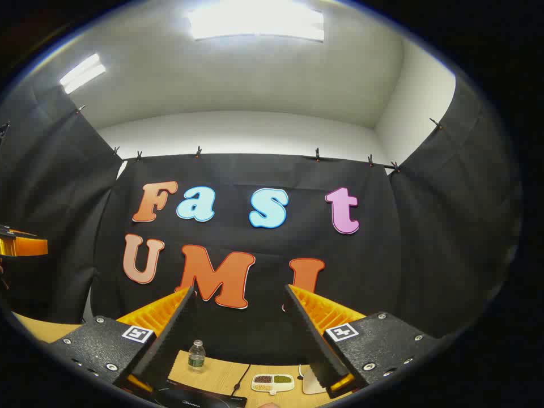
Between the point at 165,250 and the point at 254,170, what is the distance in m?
0.611

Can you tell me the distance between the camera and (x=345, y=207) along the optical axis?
83.3cm

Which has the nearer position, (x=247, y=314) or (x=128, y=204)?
(x=247, y=314)

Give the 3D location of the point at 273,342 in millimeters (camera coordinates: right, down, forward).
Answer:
(43, 597, 533)

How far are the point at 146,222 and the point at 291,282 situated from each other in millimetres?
753

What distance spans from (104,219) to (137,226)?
0.853 ft

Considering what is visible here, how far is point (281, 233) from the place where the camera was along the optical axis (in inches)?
29.89

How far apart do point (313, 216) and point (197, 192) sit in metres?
0.559

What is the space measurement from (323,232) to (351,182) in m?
0.350

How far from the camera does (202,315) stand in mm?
572

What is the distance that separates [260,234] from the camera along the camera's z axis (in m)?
0.755

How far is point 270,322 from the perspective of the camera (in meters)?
0.578

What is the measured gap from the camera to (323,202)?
84.2 centimetres

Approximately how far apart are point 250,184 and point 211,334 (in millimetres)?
777

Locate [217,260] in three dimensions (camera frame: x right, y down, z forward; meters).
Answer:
(-0.214, 0.257, 0.692)

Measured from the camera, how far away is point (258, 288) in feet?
2.116

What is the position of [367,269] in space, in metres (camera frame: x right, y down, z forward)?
(0.434, 0.301, 0.696)

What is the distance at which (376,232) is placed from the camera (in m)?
0.778

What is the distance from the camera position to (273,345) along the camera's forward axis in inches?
20.66
